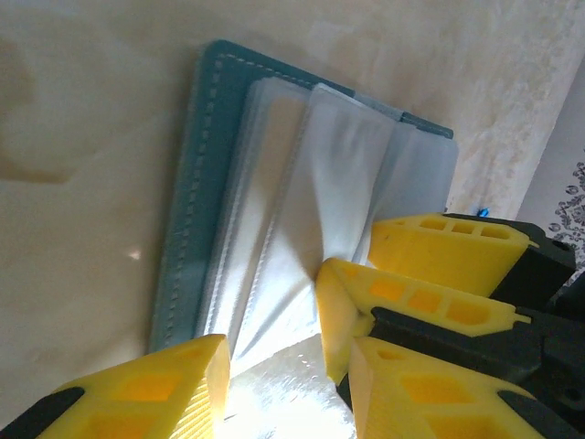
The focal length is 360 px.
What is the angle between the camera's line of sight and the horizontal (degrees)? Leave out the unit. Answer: 37
